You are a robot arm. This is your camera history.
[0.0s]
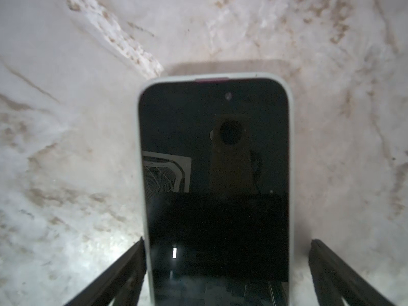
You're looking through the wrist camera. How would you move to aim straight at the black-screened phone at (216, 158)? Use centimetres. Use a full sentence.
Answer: Move 0.5 cm to the left and 4.7 cm up to align with the black-screened phone at (216, 158).
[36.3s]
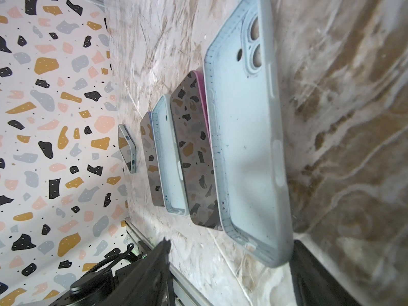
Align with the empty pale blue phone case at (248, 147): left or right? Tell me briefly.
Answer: Going by the photo, right.
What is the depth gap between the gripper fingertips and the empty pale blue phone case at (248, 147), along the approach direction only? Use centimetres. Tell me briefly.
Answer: Close to 5.1 cm.
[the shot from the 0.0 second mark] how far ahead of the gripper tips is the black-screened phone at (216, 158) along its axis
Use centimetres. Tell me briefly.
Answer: 1.1 cm from the fingertips.
